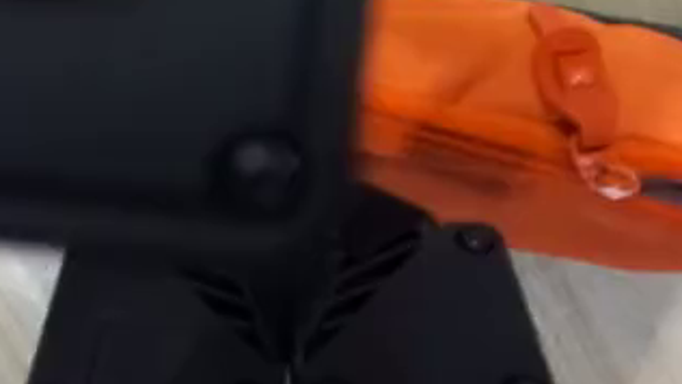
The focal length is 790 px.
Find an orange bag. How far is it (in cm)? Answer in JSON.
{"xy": [575, 132], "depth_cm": 20.0}
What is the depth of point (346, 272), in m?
0.112
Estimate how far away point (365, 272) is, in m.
0.112
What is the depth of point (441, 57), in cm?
22.0
